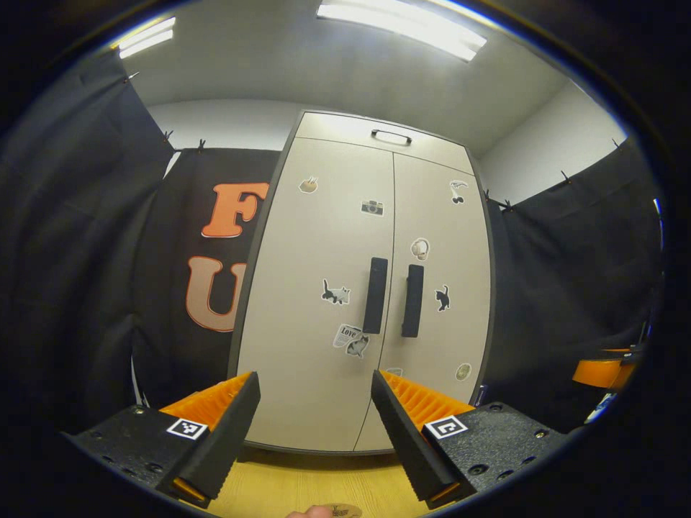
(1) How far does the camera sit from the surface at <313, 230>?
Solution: ~41.3 centimeters.
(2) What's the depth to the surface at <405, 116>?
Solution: ~154.7 centimeters.
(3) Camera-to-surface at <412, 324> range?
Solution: ~36.0 centimeters.
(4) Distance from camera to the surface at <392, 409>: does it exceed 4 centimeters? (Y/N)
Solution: Y.
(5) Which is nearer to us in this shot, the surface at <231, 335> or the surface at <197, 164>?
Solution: The surface at <231, 335>.
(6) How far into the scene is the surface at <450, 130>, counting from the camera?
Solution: ~156.0 centimeters.
